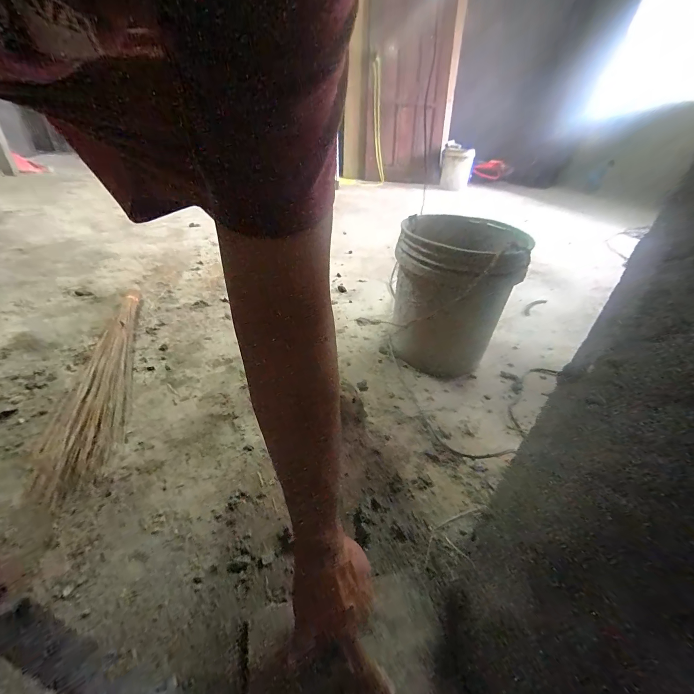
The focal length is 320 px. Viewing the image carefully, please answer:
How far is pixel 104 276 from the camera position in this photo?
1201mm

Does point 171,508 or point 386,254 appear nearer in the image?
point 171,508

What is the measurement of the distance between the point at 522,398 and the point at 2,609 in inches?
36.67

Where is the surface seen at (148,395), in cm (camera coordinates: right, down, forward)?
(-42.5, 10.4, 69.0)

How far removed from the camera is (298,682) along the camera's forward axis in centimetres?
34.1

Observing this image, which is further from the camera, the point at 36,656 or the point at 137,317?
the point at 137,317

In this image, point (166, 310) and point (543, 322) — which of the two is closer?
point (166, 310)

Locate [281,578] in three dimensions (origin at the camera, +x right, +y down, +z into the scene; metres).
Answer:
(-0.087, 0.307, 0.427)

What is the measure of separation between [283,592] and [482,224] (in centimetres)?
87.5

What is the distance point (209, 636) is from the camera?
1.229 ft

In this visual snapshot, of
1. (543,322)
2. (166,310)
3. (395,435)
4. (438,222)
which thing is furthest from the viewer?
(543,322)

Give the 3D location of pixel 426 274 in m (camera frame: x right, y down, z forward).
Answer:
(0.173, -0.159, 0.702)

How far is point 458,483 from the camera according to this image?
56.7cm

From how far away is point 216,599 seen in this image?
0.41m

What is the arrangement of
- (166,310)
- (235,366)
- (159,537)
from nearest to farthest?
(159,537) < (235,366) < (166,310)

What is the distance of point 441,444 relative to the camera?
62.9 centimetres

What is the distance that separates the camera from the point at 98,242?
1550mm

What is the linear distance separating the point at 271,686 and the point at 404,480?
31.3 centimetres

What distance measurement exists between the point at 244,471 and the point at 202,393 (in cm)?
23.3

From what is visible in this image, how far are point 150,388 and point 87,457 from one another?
0.603 feet

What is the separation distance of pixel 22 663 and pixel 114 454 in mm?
275

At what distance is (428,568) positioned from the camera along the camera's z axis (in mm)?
445

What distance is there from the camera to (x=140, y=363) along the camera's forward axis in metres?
0.78
